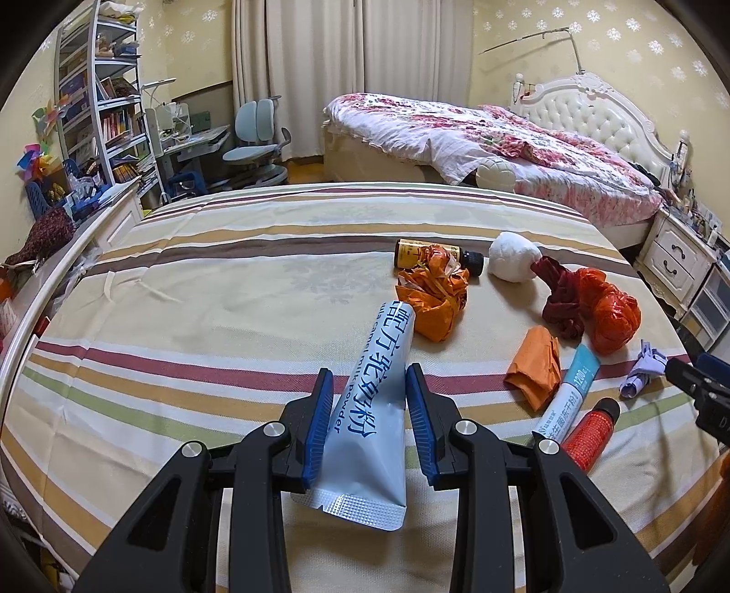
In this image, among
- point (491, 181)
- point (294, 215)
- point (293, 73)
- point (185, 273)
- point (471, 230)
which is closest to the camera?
point (185, 273)

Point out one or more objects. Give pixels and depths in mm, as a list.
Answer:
- white wad (513, 263): 191 mm
- brown bottle (411, 252): 209 mm
- orange wrapper (434, 304): 165 mm
- striped bed (183, 319): 183 mm

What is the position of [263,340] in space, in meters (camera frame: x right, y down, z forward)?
(-0.068, 0.022, 0.172)

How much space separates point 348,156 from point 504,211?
1482 millimetres

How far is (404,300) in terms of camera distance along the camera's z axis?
16.4 cm

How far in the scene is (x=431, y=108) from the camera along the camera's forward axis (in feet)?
5.37

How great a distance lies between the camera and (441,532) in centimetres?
9.1

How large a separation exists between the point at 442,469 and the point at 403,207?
0.969 feet

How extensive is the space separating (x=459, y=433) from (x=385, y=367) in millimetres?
41

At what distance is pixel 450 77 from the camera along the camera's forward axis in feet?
7.15

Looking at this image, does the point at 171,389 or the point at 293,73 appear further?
the point at 293,73

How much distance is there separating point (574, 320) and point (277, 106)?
2.69m

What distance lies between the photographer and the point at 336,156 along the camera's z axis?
1.76 m

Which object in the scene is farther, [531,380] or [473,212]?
[473,212]

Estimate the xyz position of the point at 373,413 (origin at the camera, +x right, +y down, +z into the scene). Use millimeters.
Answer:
(2, 38, 96)

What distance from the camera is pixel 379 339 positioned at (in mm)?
111

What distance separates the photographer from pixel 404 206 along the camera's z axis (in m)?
0.31

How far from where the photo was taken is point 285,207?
0.32m
